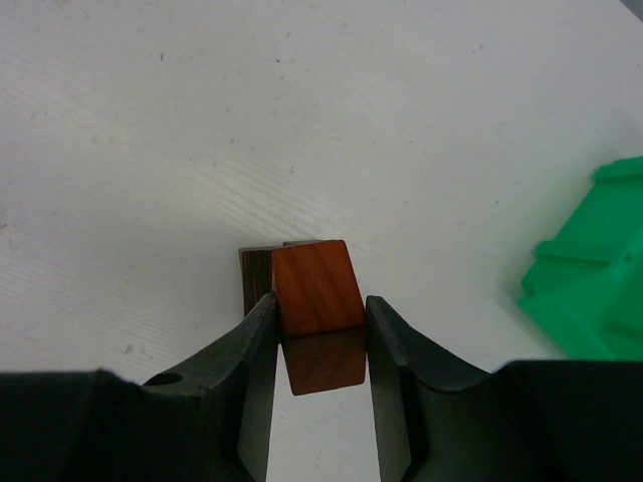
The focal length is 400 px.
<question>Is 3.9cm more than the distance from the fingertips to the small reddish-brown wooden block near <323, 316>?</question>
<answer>Yes.</answer>
